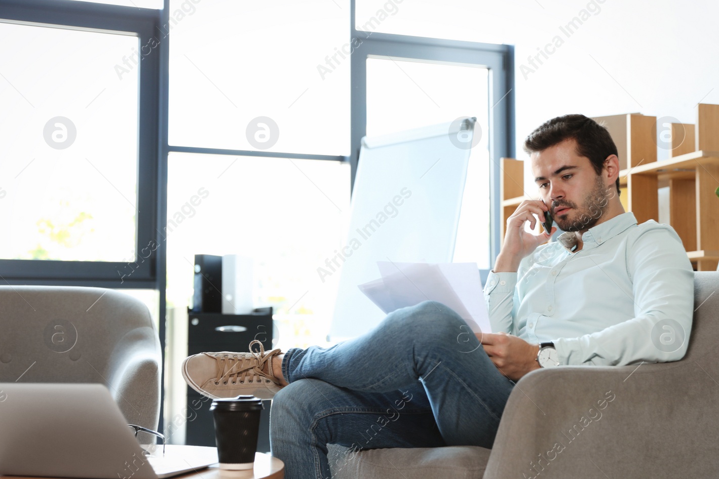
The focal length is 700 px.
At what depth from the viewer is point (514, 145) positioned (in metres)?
3.92

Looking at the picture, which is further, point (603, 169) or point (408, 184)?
point (408, 184)

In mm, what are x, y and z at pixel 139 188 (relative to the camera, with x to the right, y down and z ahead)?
(-1074, -248, 3410)

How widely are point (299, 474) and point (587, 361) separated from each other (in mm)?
615

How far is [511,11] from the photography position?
3.78 m

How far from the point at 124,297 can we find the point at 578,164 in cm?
148

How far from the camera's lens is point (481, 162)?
13.0 ft

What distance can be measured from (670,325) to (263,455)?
0.82 m

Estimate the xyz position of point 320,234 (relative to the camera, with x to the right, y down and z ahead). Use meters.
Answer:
(-0.20, -0.03, 3.68)

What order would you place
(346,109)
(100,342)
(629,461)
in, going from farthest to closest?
(346,109) → (100,342) → (629,461)

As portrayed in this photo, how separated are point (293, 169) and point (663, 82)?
182cm

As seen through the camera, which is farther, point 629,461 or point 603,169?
point 603,169

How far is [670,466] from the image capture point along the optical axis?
1.26m

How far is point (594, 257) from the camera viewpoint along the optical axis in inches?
66.4

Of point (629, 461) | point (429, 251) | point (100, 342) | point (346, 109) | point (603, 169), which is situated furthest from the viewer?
point (346, 109)

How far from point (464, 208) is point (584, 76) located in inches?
39.2

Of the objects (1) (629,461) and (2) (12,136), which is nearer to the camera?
(1) (629,461)

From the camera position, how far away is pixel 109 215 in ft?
11.1

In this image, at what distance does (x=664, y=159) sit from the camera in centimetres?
254

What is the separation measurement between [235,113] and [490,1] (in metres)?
1.53

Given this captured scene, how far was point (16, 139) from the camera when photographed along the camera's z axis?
10.7 ft

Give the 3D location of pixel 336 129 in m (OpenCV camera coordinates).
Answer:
(-0.12, -0.59, 3.75)

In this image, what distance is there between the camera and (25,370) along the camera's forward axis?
216 centimetres
